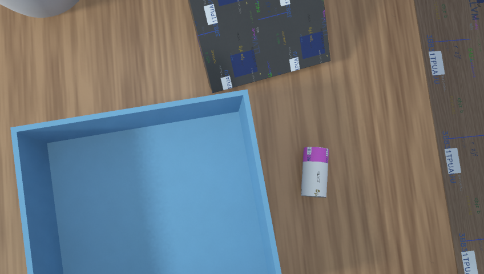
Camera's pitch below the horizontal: 81 degrees
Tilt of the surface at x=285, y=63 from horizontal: 35 degrees
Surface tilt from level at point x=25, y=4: 84 degrees
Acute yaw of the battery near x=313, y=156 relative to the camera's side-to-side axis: 85 degrees
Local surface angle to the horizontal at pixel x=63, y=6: 79 degrees
